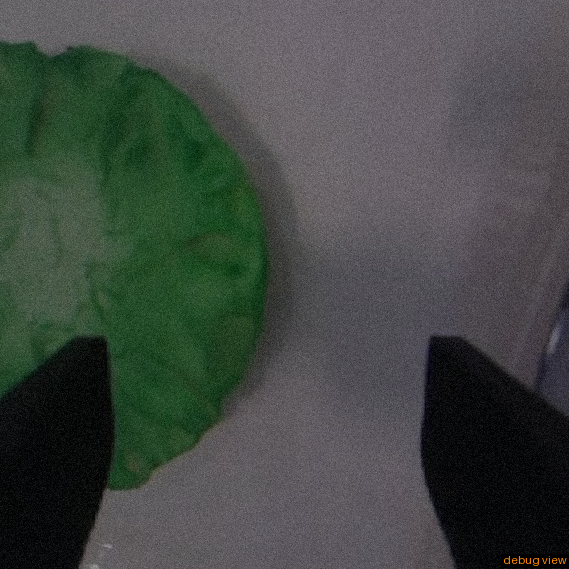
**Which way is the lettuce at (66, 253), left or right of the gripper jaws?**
Left

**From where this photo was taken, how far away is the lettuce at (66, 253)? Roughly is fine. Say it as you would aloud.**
Nineteen centimetres

